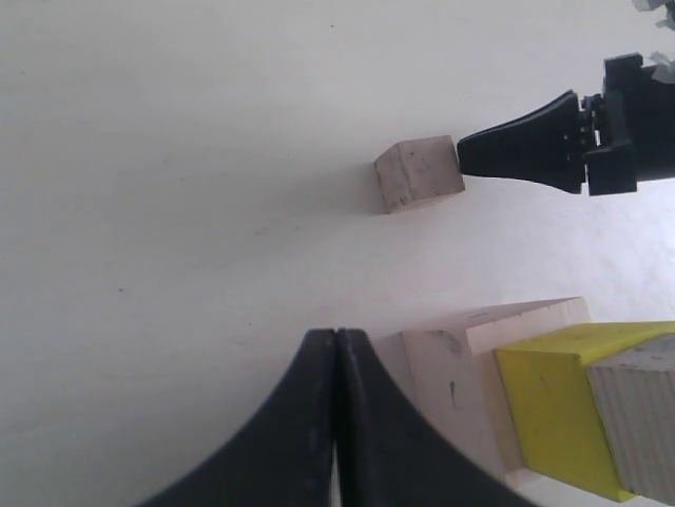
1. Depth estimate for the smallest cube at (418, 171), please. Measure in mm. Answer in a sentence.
The camera is separated from the smallest cube at (418, 171) by 328 mm.
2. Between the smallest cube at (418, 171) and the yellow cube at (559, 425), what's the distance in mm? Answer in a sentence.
distance from the smallest cube at (418, 171) to the yellow cube at (559, 425) is roughly 163 mm
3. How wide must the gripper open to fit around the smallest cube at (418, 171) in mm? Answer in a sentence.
The real-world width of the smallest cube at (418, 171) is close to 53 mm.
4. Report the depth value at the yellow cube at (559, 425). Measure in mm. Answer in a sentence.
The distance from the camera to the yellow cube at (559, 425) comes out to 233 mm.
